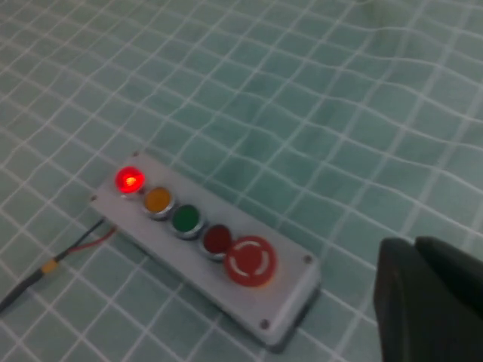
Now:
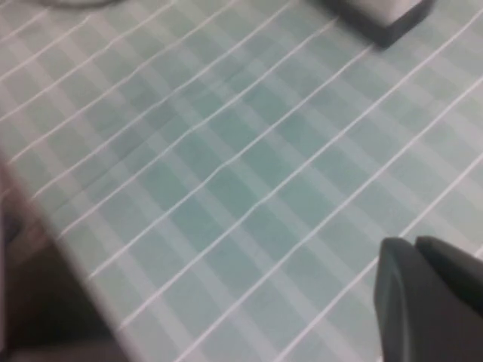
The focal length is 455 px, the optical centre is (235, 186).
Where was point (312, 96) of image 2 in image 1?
out of view
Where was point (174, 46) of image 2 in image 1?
out of view
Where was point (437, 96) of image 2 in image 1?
out of view
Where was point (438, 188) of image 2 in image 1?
out of view
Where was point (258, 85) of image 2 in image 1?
out of view
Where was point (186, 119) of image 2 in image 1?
out of view
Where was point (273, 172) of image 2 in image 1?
out of view
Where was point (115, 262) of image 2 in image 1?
out of view
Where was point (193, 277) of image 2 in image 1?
out of view
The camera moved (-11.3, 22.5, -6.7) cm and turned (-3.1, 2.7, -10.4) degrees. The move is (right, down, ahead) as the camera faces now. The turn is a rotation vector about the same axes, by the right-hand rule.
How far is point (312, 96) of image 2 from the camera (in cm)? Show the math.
In image 1: out of view, so can't triangulate
Estimated depth ≈ 34.0 cm
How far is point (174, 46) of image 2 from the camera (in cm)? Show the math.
In image 1: out of view, so can't triangulate
Estimated depth ≈ 37.3 cm
